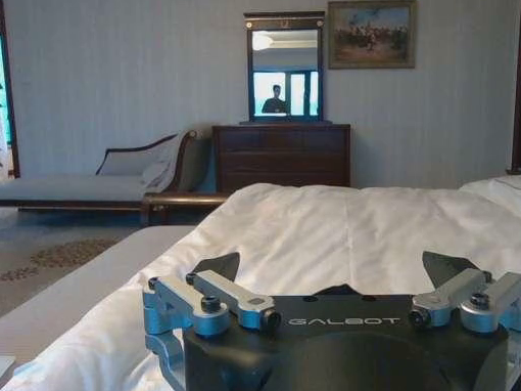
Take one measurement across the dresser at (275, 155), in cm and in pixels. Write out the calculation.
Actual size ≈ 111.5 cm
Opposite edges: (216, 159), (348, 152)
Apparent size = √((348 − 216)² + (159 − 152)²) = 132 px
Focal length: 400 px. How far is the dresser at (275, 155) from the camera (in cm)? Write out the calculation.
Depth = focal length × actual size / apparent size = 400 × 111.5 / 132 = 337.9 cm
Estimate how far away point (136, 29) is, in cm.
375.6
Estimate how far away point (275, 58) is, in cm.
371.6
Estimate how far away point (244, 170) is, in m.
3.406
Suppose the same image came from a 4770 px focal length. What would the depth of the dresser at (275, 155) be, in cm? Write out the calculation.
Depth = focal length × actual size / apparent size = 4770 × 111.5 / 132 = 4029.2 cm
